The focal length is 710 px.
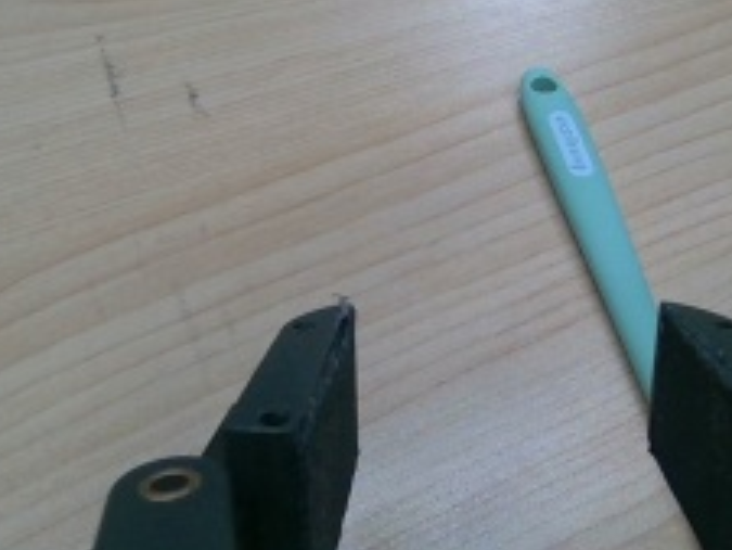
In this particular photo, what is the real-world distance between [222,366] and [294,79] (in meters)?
0.096

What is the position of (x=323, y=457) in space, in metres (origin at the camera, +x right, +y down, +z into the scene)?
(-0.005, 0.020, 0.079)

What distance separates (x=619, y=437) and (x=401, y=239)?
0.073 metres

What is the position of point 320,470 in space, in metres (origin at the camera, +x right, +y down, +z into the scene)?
(-0.005, 0.022, 0.078)

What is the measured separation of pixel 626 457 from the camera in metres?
0.148

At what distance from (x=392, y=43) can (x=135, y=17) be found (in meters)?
0.084

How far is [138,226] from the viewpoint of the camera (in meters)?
0.192

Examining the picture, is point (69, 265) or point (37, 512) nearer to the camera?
point (37, 512)

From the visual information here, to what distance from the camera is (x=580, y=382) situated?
15.8 cm

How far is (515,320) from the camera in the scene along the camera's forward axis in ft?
0.554

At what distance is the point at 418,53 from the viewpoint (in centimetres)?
22.4

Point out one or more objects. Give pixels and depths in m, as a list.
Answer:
- teal handle [590, 222]: 0.176 m

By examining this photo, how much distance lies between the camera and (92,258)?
187 mm

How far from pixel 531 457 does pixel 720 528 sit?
2.83 inches

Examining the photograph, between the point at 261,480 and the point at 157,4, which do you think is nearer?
the point at 261,480

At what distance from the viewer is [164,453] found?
0.513 ft

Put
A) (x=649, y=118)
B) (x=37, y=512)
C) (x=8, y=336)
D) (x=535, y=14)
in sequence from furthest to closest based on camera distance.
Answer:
(x=535, y=14) > (x=649, y=118) > (x=8, y=336) > (x=37, y=512)

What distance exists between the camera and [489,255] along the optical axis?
0.590 ft
